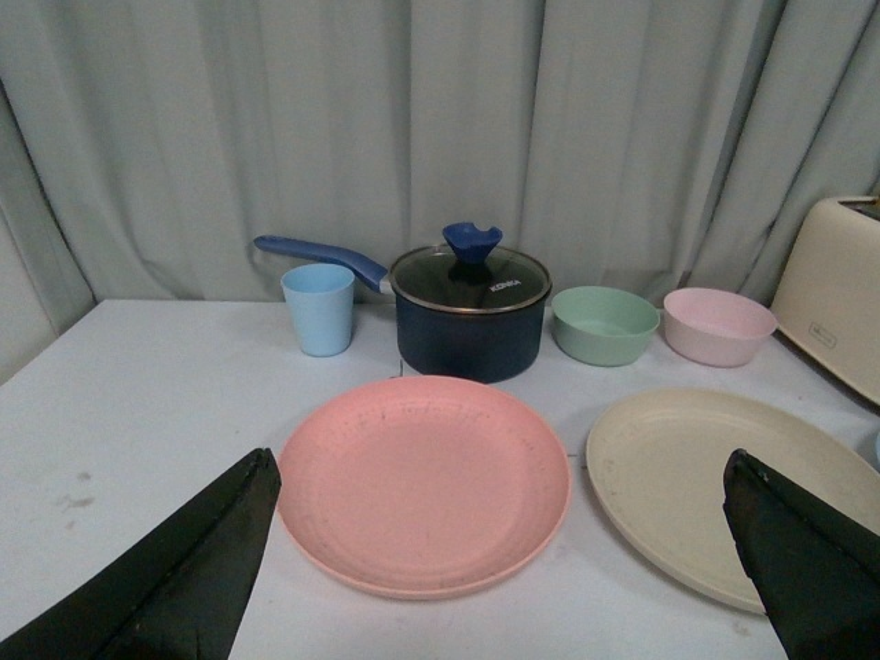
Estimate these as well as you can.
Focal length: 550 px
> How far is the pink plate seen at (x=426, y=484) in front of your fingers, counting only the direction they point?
Still 251 mm.
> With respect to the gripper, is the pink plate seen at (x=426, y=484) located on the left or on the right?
For the pink plate seen at (x=426, y=484), it's left.
